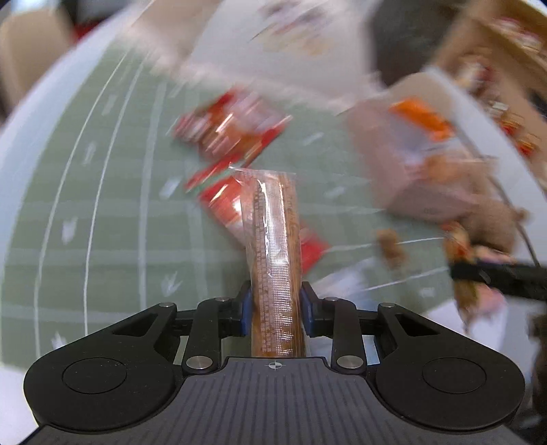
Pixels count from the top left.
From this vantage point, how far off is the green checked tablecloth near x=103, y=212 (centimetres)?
18.9 cm

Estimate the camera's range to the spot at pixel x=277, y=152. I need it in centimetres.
31.1 cm

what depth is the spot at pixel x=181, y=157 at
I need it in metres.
0.253 m

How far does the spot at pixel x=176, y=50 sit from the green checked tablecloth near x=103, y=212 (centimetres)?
37.1 cm

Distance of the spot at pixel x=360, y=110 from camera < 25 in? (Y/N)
Y

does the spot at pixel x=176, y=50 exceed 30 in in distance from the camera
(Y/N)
N

